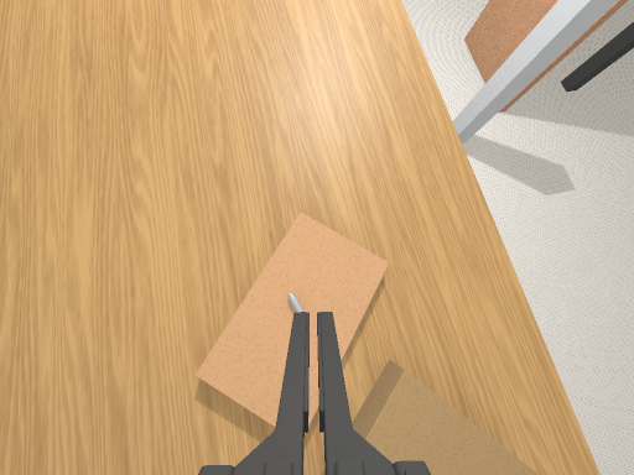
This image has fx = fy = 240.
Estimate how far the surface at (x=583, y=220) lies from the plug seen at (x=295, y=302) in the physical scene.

2061 millimeters

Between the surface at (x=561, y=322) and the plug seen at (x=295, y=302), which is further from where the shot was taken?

The surface at (x=561, y=322)

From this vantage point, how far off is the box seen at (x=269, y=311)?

283 millimeters

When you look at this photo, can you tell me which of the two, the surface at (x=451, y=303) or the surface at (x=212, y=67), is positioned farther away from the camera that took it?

The surface at (x=212, y=67)

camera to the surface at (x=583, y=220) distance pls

1463 millimeters

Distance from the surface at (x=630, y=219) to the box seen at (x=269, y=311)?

2380 millimeters

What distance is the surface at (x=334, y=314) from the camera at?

288 millimeters

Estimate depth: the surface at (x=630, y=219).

1492 millimeters

